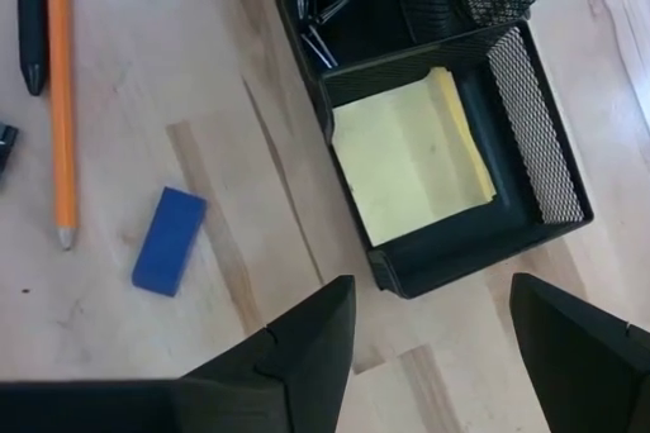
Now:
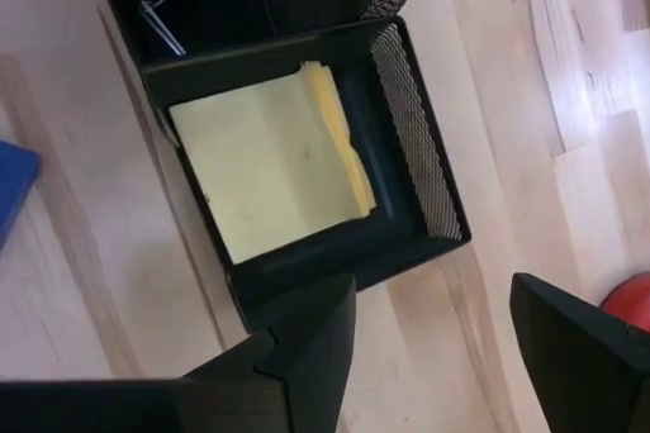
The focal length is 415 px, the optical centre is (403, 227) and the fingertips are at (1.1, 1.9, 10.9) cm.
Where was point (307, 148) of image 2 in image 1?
[433, 144]
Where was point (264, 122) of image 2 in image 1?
[397, 122]
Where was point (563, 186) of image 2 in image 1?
out of view
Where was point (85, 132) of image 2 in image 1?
[237, 178]
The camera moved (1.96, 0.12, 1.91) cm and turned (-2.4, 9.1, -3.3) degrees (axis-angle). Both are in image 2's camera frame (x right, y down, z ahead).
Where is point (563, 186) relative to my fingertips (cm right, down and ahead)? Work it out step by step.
Same point in image 1: out of view, so can't triangulate
Depth by eye: about 27.2 cm
Right of the camera = (x - centre x) * depth / focal length = (563 - 403) * 27.2 / 415 = 10.5 cm
Down from the camera = (y - centre y) * depth / focal length = (186 - 227) * 27.2 / 415 = -2.7 cm
Offset = (right, down, depth) - fingertips = (10.5, -2.7, 27.2) - (1.1, 1.9, 10.9) = (9.4, -4.6, 16.3) cm
If I closed now, would that point be between the fingertips? no
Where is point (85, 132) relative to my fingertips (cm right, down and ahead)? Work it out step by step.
Same point in image 1: (237, 178)
Lens distortion: small
Without the rotation = (237, 178) rotated by (2.4, -9.1, 3.3) degrees = (157, 143)
Shift in x = 157 - 85 = 72 px
Pixels from centre = 157 - 403 = -246 px
Depth = (focal length * move right - pixels from centre * move ahead) / shift = (415 * 1.96 - (-246) * 1.91) / 72 = (813.4 - (-469.86)) / 72 = 1283.26 / 72 = 17.8 cm
Right of the camera: about -13.9 cm
Down from the camera: about -4.1 cm
Offset = (right, down, depth) - fingertips = (-13.9, -4.1, 17.8) - (1.1, 1.9, 10.9) = (-15.0, -6.0, 6.9) cm
If I closed now, would that point be between the fingertips? no
